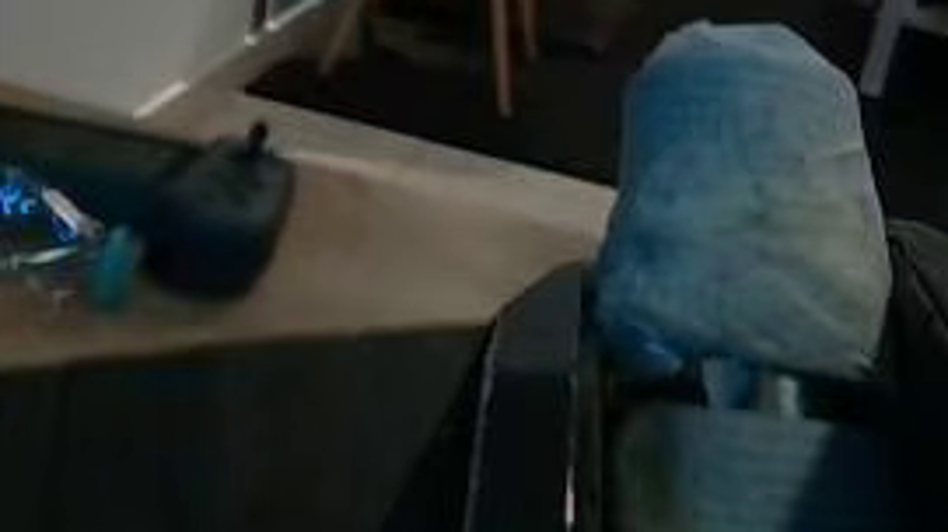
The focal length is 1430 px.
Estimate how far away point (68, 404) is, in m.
0.419
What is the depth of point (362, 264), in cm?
58.0
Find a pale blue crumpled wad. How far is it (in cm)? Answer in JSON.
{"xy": [729, 208], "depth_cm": 9.7}
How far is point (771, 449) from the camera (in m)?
0.088
